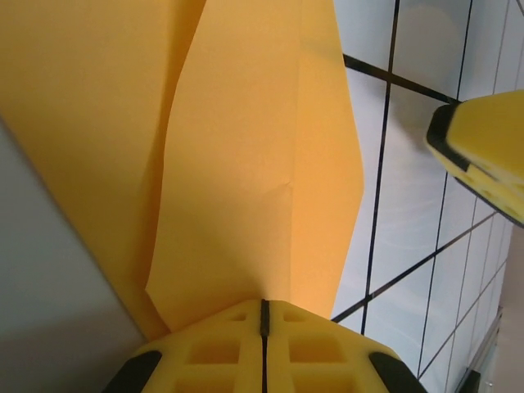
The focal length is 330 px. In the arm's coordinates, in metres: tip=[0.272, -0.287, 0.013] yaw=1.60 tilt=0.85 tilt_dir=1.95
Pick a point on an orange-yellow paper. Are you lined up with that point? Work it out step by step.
Orange-yellow paper: at (263, 186)
Spot straight below the gripper: (255, 311)
Error right in the image ≈ 0.002 m
Error up in the image ≈ 0.038 m
Image right, in the arm's axes = (cos(yaw), sin(yaw)) = (cos(1.60), sin(1.60)) = (-0.029, 1.000)
Image up, in the arm's axes = (-sin(yaw), cos(yaw)) = (-1.000, -0.029)
Move = error right * image right + error up * image up = 0.002 * (-0.029, 1.000) + 0.038 * (-1.000, -0.029) = (-0.038, 0.001) m
New position = tip + move = (0.272, -0.287) + (-0.038, 0.001) = (0.234, -0.286) m
Length of the move = sqrt((-0.038)^2 + 0.001^2) = 0.038 m
Lined up (within 0.02 m)? 0.038 >= 0.02, so no
